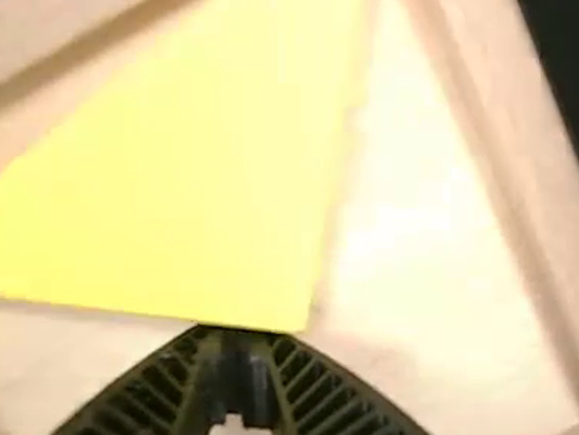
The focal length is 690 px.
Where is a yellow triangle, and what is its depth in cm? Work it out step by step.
Pixel: (175, 199)
Edges: (117, 77), (307, 311)
Apparent size = √((307 - 117)² + (311 - 77)²) = 301 px
True size ≈ 5.1 cm
Distance from the camera = focal length × true size / apparent size = 690 × 5.1 / 301 = 11.7 cm
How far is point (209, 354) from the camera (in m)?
0.115
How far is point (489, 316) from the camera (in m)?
0.126
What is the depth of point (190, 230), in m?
0.119
